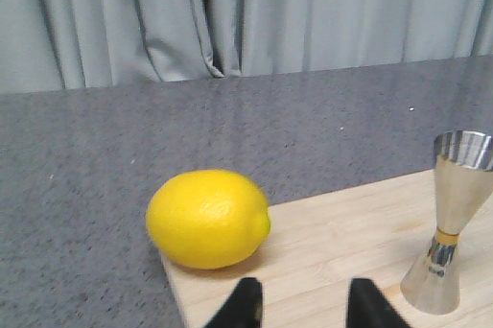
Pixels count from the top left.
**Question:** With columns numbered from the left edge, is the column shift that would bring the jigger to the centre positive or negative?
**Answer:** Negative.

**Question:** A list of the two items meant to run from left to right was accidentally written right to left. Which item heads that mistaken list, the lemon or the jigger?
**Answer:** The jigger.

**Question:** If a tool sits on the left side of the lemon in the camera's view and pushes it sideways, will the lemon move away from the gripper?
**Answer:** No.

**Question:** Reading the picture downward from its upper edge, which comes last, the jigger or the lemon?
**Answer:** The lemon.

